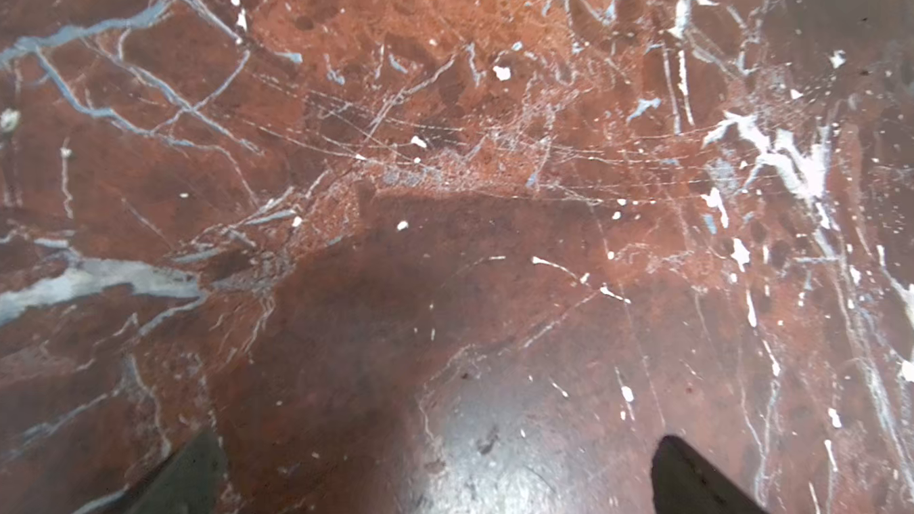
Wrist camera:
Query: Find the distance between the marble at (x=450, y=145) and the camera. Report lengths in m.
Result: 0.149 m.
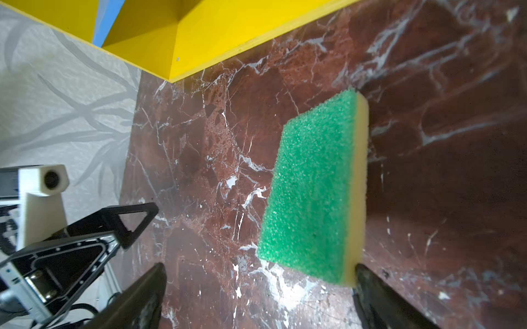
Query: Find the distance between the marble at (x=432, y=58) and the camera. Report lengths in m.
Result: 0.128 m.
